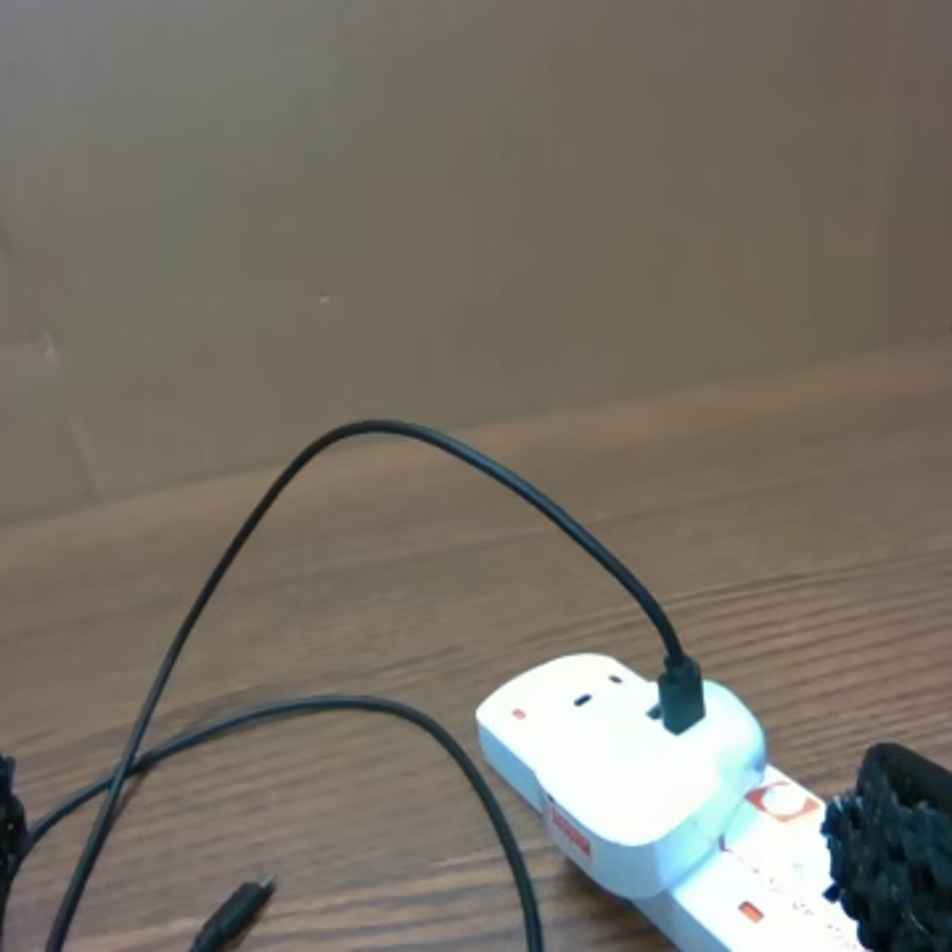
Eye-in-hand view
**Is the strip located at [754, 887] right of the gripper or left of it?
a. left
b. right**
b

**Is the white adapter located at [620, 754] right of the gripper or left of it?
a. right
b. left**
a

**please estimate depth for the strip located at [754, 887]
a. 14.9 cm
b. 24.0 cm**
b

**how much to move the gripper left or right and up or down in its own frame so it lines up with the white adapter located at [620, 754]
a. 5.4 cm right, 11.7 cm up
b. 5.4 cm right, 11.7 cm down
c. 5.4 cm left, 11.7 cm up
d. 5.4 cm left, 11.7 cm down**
b

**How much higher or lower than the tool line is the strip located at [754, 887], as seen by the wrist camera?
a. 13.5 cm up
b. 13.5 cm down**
b

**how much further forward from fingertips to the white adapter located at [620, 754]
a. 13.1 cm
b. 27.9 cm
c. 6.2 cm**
a

